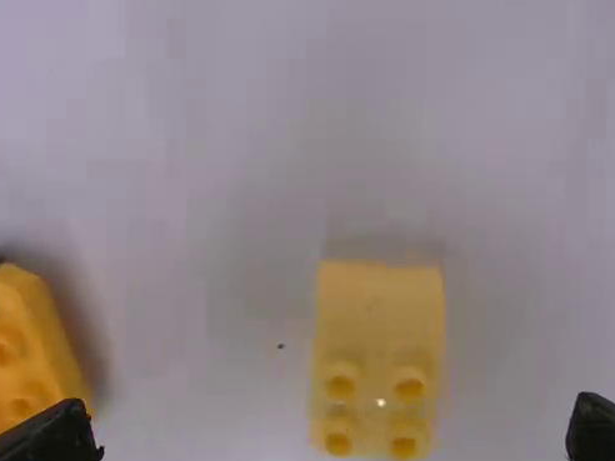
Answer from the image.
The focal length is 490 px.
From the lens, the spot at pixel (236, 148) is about 13.2 cm away.
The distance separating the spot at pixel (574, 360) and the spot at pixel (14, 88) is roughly 17.4 cm.
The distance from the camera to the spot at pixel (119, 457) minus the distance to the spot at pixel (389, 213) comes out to 3.1 cm.
